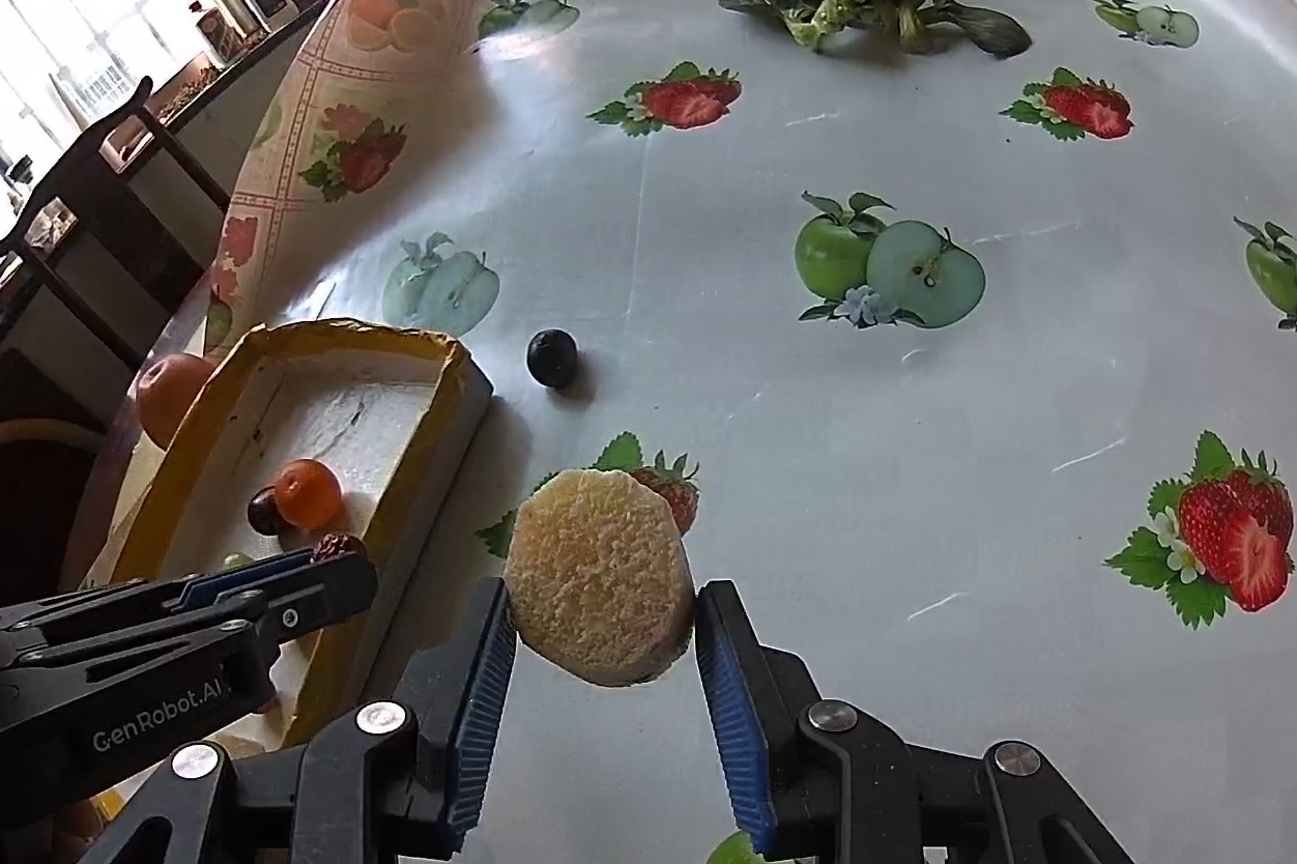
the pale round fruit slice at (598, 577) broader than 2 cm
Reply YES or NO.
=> YES
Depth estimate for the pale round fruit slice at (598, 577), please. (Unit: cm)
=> Maybe 11.2 cm.
